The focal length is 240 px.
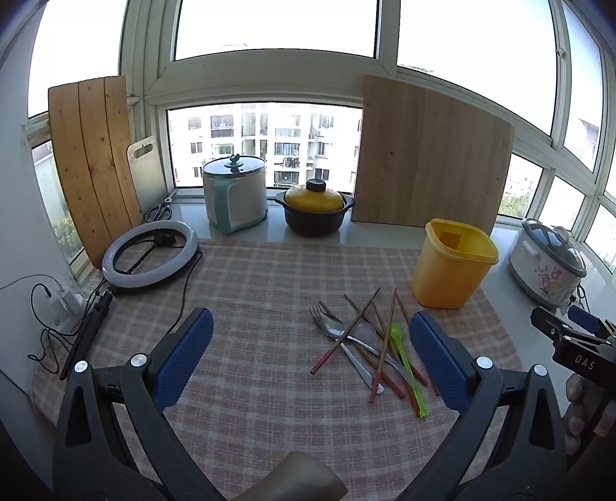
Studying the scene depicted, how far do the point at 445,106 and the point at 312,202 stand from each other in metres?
0.47

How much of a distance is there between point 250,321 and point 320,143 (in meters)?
0.54

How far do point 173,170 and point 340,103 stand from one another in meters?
0.57

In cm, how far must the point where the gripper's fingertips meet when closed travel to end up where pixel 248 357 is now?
24.1

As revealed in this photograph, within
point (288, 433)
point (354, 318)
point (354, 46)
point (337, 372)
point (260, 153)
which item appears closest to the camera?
point (288, 433)

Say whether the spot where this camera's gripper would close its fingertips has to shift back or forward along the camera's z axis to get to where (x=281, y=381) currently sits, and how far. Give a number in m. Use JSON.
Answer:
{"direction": "forward", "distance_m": 0.158}

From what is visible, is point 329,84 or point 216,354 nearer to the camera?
point 216,354

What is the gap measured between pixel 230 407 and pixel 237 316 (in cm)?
15.8

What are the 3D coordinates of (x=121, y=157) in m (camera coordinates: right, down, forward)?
(-0.484, -0.228, 0.440)

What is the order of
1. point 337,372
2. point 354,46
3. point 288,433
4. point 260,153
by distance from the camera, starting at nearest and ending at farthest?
point 288,433 < point 337,372 < point 354,46 < point 260,153

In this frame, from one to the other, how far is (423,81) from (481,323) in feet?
2.13

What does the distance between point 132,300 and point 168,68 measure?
0.62 metres

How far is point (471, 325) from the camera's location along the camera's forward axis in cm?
37.1

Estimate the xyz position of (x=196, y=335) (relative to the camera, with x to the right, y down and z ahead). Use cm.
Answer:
(-4.9, 3.9, 9.1)

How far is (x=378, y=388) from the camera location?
28.2cm

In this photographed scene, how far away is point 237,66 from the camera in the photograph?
0.47 metres

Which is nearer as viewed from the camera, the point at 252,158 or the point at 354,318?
the point at 354,318

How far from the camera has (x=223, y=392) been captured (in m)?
0.26

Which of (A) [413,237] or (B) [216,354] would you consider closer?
(B) [216,354]

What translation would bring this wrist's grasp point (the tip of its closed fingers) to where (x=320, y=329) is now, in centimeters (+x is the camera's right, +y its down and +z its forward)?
(1.9, 9.7, 23.0)

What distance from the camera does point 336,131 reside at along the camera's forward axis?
64.7cm

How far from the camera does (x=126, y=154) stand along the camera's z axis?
46.1 centimetres

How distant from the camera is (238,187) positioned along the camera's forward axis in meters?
0.51

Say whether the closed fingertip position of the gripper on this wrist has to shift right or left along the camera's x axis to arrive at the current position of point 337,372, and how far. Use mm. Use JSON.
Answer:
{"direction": "right", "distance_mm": 41}

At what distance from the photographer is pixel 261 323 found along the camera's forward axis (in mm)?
368

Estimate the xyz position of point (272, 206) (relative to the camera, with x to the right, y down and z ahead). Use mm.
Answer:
(-111, -119, 706)

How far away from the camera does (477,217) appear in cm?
65.8
